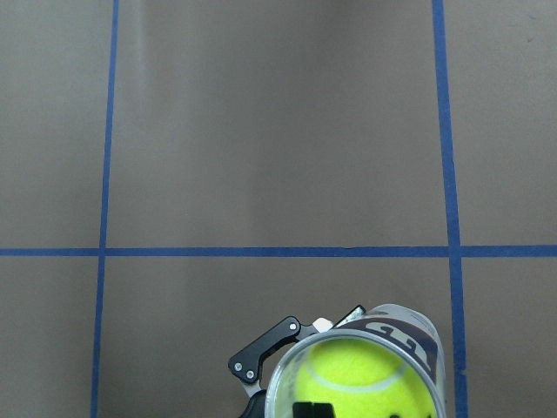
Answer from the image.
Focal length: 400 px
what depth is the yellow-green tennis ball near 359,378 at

About 19 cm.

